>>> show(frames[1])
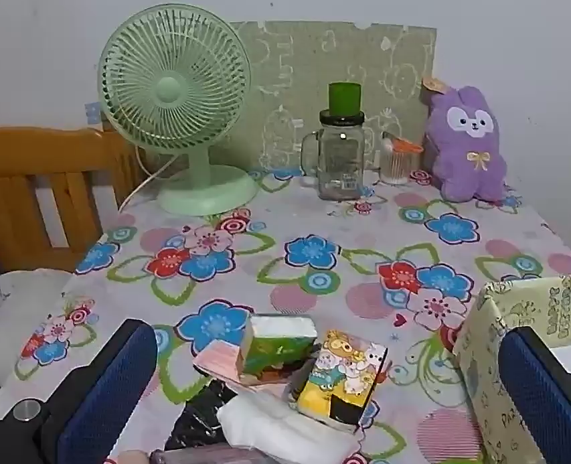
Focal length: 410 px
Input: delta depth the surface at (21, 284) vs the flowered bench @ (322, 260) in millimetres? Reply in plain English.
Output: The gap is 108 millimeters.
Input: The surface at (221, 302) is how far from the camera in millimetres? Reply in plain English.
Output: Its depth is about 461 millimeters.
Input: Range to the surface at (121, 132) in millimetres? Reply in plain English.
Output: The surface at (121, 132) sits about 555 millimeters away.
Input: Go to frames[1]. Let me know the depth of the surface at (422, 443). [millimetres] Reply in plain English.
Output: The camera is 290 millimeters from the surface at (422, 443).
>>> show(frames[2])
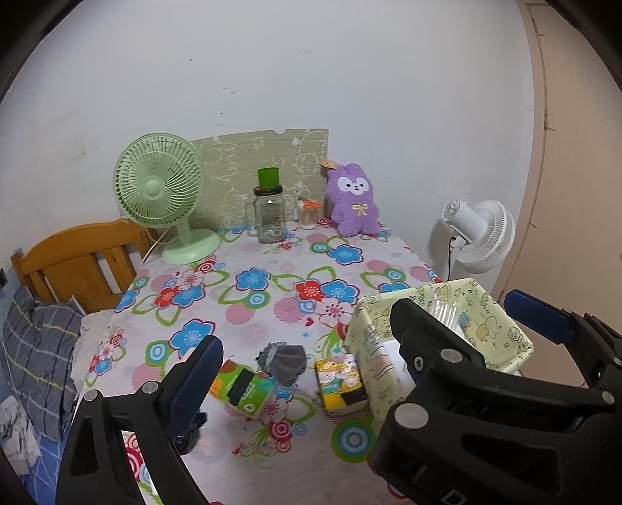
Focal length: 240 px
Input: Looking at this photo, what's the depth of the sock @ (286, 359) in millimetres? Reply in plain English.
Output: Somewhere near 279 millimeters.
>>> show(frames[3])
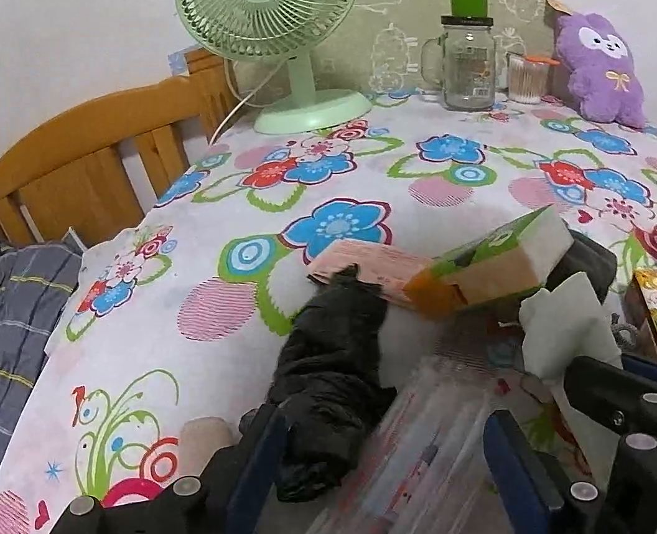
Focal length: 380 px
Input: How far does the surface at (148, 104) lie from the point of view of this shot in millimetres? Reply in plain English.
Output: It's 622 millimeters away.
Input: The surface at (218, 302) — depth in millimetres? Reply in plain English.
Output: 242 millimeters from the camera.
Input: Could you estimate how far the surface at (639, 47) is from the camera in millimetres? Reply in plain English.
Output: I'd say 446 millimeters.
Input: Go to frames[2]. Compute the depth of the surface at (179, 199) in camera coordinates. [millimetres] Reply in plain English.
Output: Somewhere near 423 millimeters.
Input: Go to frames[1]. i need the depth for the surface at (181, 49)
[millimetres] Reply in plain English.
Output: 480 millimeters or so.
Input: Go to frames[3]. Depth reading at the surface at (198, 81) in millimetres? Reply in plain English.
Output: Somewhere near 588 millimeters.
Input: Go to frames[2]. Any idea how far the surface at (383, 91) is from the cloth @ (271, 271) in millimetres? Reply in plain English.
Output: Around 630 millimeters, point to point.
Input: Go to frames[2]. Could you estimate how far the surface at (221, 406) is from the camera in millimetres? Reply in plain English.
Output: The surface at (221, 406) sits about 250 millimeters away.
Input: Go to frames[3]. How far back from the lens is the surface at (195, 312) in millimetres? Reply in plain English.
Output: Estimated at 239 millimeters.
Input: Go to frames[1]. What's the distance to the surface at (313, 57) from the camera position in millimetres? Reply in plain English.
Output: It's roughly 692 millimeters from the lens.
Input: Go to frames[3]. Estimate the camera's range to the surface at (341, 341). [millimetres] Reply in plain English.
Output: About 158 millimeters from the camera.
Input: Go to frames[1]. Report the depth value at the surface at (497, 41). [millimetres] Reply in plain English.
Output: It's about 651 millimeters away.
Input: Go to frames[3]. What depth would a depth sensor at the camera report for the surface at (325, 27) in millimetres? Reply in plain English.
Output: The depth is 395 millimeters.
